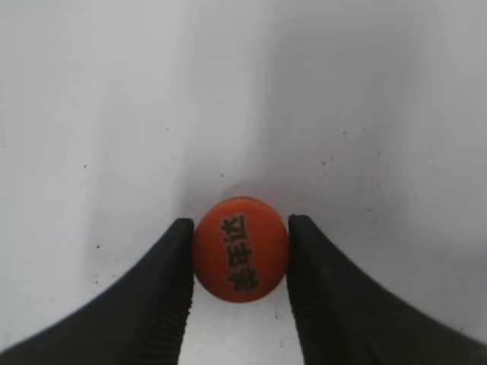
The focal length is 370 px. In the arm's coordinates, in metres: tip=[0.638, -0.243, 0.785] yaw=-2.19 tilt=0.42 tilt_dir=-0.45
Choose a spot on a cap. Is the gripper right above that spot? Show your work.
Cap: at (241, 259)
Where the gripper would land: (241, 247)
Error right in the image ≈ 0.002 m
Error up in the image ≈ 0.001 m
Image right, in the arm's axes = (cos(yaw), sin(yaw)) = (cos(-2.19), sin(-2.19)) = (-0.580, -0.814)
Image up, in the arm's axes = (-sin(yaw), cos(yaw)) = (0.814, -0.580)
Move = error right × image right + error up × image up = 0.002 × (-0.580, -0.814) + 0.001 × (0.814, -0.580) = (0.000, -0.002) m
New position = tip + move = (0.638, -0.243) + (0.000, -0.002) = (0.638, -0.245) m
Distance to move = √(0.000² + (-0.002)²) = 0.002 m
Lined up (within 0.02 m)? 0.002 < 0.02, so yes
